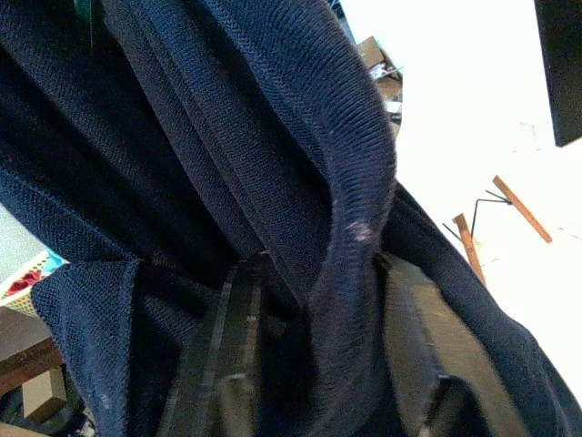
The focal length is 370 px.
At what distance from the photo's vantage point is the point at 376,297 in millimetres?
78

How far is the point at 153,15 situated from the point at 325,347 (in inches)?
3.53

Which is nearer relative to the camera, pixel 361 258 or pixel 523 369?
pixel 361 258

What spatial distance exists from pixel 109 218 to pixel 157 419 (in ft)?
0.164

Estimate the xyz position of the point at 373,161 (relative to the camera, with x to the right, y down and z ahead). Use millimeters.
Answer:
(15, -9, 66)

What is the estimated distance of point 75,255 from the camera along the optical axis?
0.091 meters

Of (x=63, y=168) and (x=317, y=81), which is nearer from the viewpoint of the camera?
(x=317, y=81)

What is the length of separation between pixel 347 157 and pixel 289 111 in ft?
0.060

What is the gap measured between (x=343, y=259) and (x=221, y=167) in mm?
51

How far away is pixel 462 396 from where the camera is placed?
6.1cm

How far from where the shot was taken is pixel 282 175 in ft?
0.289

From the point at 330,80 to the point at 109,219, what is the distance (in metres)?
0.067

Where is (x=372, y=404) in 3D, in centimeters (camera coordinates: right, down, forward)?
(2.0, 4.7, 8.9)

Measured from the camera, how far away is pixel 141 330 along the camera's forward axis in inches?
3.34

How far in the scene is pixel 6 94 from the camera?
9.7 cm

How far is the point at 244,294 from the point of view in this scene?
75 mm

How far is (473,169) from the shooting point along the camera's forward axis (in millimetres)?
850

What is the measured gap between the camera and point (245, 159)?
0.092 meters

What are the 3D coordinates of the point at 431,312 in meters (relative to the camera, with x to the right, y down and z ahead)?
(0.027, 0.019, 0.071)

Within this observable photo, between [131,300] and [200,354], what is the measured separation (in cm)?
2.7
